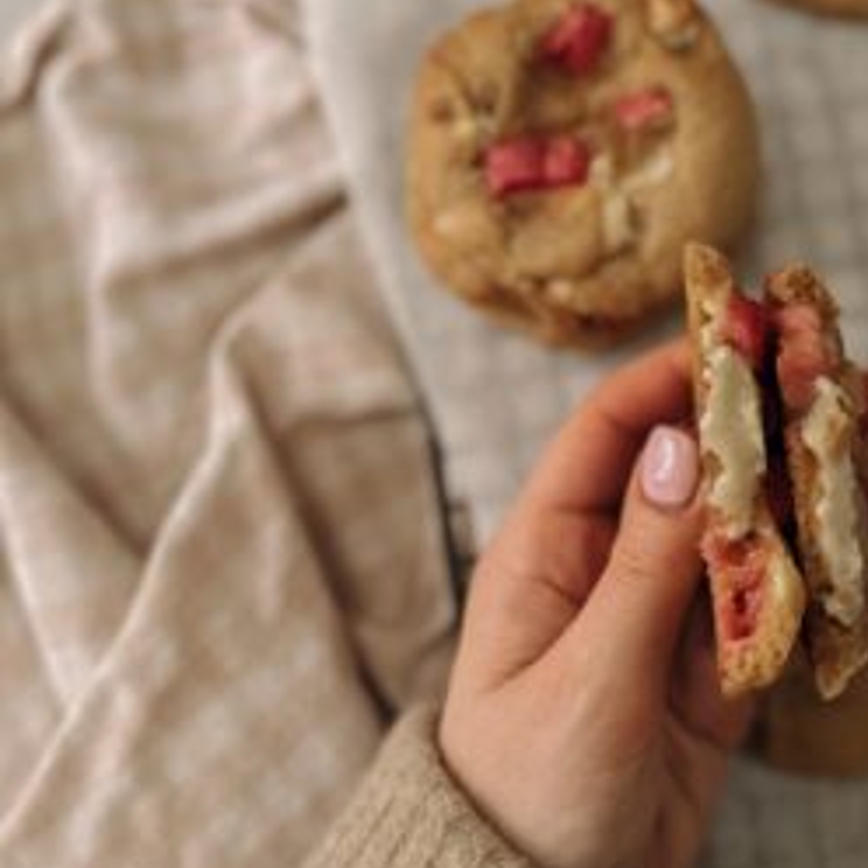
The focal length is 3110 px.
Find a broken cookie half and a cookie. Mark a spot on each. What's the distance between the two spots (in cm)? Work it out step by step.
Broken cookie half: pixel (778, 477), depth ~ 64.0 cm
Cookie: pixel (740, 481), depth ~ 62.7 cm
Gap across the image ~ 0.9 cm
Depth gap = 64.0 - 62.7 = 1.3 cm
Distance = sqrt(gap across the image**2 + depth gap**2) = sqrt(0.9**2 + 1.3**2) = 1.6 cm
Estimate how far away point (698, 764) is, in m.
0.77
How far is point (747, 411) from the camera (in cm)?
62.7
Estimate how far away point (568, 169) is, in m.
0.79
